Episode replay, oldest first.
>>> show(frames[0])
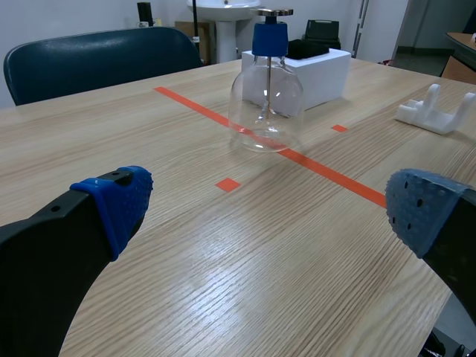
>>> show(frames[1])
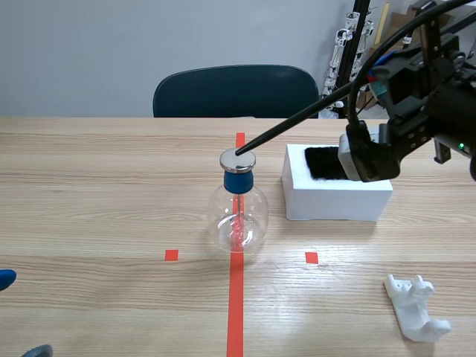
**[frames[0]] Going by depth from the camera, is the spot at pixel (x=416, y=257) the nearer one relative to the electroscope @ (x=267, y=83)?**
Yes.

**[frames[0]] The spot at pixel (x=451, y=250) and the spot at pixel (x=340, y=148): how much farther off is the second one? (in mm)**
Roughly 304 mm.

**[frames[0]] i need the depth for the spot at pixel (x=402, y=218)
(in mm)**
Roughly 97 mm.

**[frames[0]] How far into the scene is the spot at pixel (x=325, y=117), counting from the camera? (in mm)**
Roughly 465 mm.

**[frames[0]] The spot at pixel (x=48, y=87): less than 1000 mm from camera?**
Yes.

